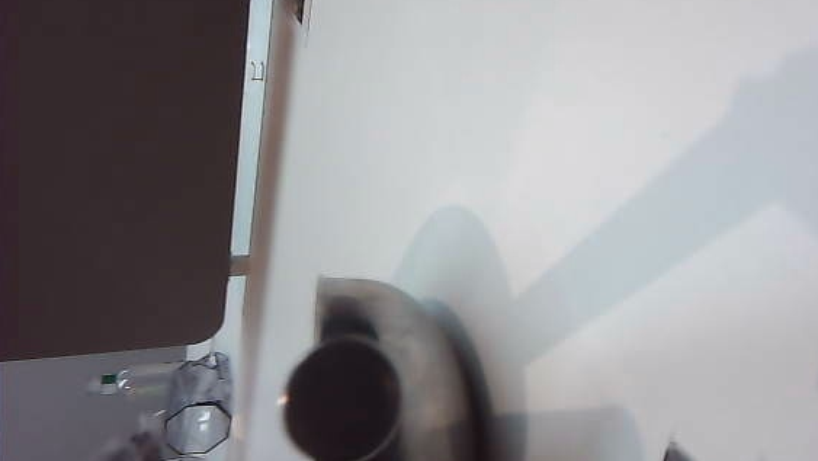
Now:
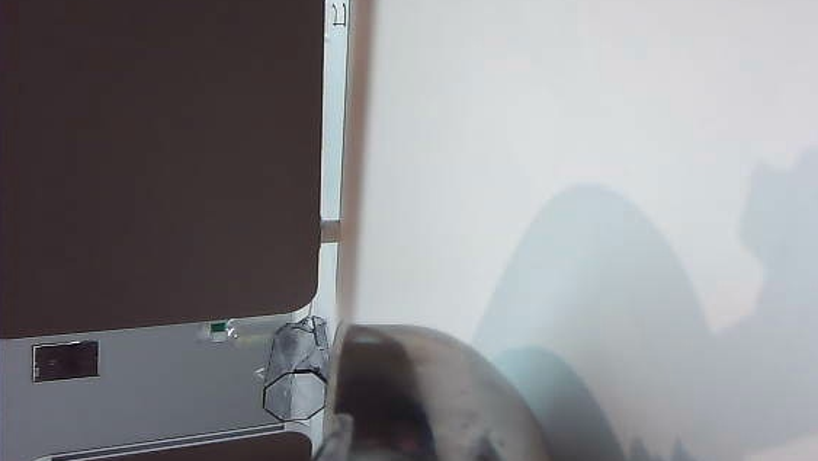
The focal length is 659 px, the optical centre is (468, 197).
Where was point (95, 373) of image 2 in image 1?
out of view
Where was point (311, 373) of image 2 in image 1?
[213, 405]
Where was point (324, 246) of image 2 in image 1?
[233, 279]
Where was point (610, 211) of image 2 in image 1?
[449, 195]
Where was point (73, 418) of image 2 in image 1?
out of view
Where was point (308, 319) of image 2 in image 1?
[211, 355]
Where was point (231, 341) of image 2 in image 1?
[123, 392]
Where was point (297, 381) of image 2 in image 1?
[197, 415]
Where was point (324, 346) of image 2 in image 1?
[227, 379]
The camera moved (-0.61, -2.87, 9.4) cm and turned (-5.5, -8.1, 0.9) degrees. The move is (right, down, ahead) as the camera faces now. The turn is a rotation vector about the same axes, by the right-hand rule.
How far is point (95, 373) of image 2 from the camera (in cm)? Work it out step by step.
Same point in image 1: out of view, so can't triangulate
Depth by eye ≈ 240.8 cm
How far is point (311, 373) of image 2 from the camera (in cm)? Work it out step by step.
Same point in image 1: (213, 405)
Lens distortion: small
Corrected for the turn = (213, 405) rotated by (5.5, 8.1, -0.9) degrees = (323, 333)
Parallax in y = 333 − 373 = -40 px
Pixels from centre = 333 − 197 = 136 px
Depth = (focal length × move down − pixels from centre × move ahead) / parallax = (659 × (-2.87) − 136 × 9.4) / (-40) = (-1891.33 − 1278.4) / (-40) = -3169.73 / (-40) = 79.2 cm
